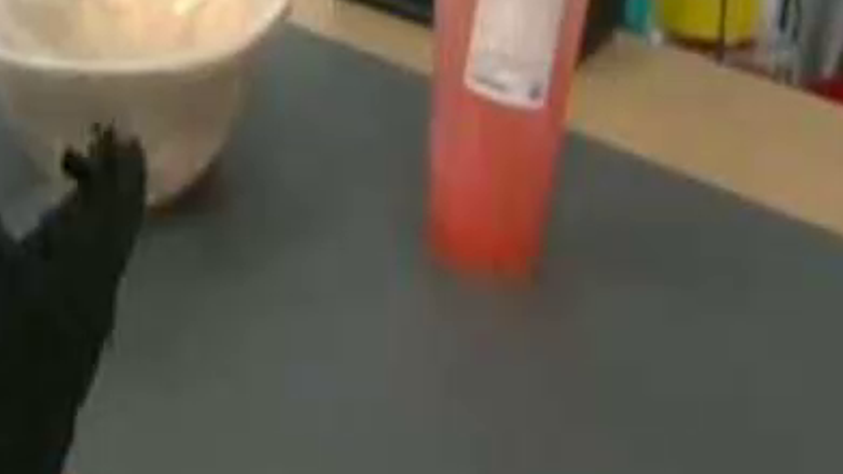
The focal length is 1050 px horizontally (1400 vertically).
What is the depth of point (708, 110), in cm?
76.8
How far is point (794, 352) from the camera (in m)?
0.503
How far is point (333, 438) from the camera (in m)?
0.397
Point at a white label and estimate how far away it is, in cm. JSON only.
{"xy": [516, 26], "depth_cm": 45.8}
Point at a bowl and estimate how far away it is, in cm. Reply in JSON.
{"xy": [128, 26], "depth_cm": 60.1}
